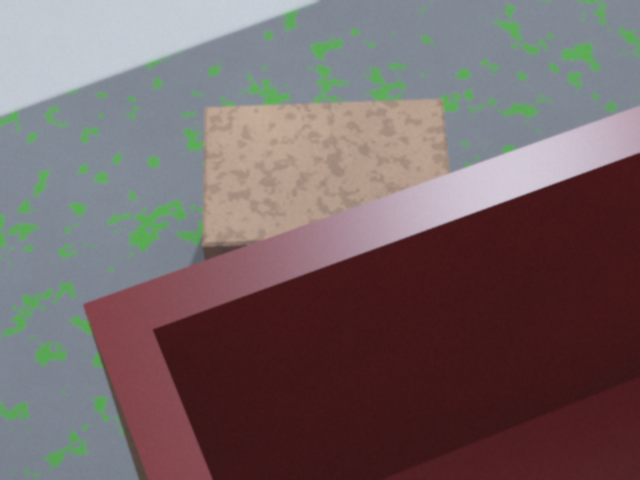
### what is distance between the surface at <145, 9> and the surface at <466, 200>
around 146.6 cm

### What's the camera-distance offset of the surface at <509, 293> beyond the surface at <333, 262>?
around 4.1 cm

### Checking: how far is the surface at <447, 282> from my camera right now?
around 29.3 cm

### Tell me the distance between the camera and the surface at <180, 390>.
around 28.5 cm

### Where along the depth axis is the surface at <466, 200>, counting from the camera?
around 27.5 cm

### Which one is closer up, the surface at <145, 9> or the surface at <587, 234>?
the surface at <587, 234>

